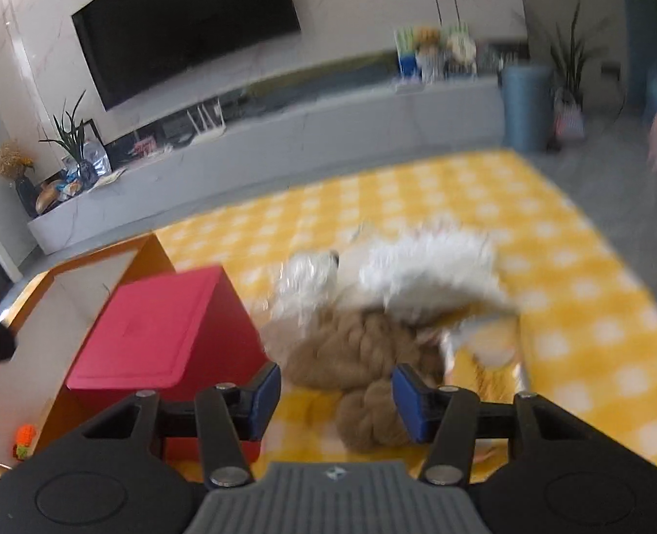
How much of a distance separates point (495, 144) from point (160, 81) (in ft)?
5.811

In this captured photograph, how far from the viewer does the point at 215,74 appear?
1.733 metres

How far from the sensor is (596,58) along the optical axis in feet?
4.866

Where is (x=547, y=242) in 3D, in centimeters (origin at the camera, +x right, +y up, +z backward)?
(25.6, 3.2, -37.2)

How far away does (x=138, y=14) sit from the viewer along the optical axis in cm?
139.4

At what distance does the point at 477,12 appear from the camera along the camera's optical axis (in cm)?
144.9

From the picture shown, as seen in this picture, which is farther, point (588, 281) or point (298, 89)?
point (298, 89)

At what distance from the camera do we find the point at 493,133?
1.616 metres

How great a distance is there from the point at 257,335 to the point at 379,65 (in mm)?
1814

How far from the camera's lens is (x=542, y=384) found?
0.246 meters

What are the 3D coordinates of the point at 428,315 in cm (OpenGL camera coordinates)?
(7.8, -3.7, -27.8)

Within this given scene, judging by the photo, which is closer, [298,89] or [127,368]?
[127,368]

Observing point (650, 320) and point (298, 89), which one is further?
point (298, 89)

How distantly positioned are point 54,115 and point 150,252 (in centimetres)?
243.3

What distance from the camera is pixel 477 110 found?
155.7 centimetres

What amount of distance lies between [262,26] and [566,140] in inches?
62.88

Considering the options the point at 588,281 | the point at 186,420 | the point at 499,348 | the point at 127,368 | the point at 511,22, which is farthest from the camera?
the point at 511,22

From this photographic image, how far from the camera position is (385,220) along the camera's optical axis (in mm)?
487

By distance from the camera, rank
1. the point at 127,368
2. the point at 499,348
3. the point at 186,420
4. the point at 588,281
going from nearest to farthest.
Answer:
the point at 186,420 → the point at 127,368 → the point at 499,348 → the point at 588,281

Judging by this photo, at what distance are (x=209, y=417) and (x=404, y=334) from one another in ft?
0.702

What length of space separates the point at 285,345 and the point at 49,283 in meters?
0.384

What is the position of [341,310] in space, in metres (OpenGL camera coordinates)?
(0.010, -0.035, -0.292)

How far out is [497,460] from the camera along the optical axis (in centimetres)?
20.9
